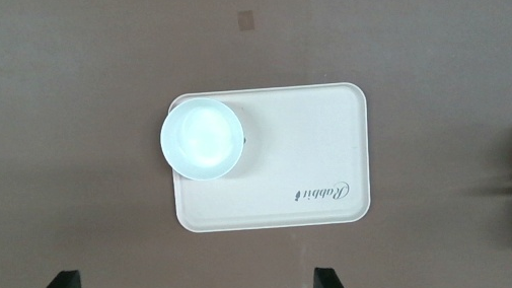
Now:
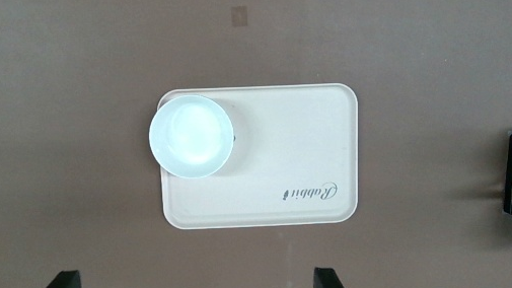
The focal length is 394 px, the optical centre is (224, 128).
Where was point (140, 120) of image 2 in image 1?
[152, 125]
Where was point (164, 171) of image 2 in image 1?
[176, 174]
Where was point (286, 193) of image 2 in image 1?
[298, 193]
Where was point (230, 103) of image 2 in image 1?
[240, 106]
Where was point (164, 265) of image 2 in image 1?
[179, 268]
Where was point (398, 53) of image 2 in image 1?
[406, 50]
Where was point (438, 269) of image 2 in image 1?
[456, 267]
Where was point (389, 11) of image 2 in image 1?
[395, 10]
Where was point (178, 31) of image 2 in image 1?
[187, 37]
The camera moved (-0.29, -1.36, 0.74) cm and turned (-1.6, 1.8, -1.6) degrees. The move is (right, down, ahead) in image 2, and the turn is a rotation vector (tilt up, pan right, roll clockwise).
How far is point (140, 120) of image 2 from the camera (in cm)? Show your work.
Same point in image 1: (152, 125)
Lens distortion: small
Corrected for the turn = (152, 125) rotated by (1.6, -1.8, 1.6) degrees = (139, 112)
Shift in y = 112 − 120 = -8 px, too small to triangulate
Estimated depth ≈ 60.3 cm
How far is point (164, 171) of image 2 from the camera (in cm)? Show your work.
Same point in image 1: (176, 174)
Lens distortion: small
Corrected for the turn = (176, 174) rotated by (1.6, -1.8, 1.6) degrees = (162, 162)
Shift in y = 162 − 171 = -9 px, too small to triangulate
Estimated depth ≈ 61.2 cm
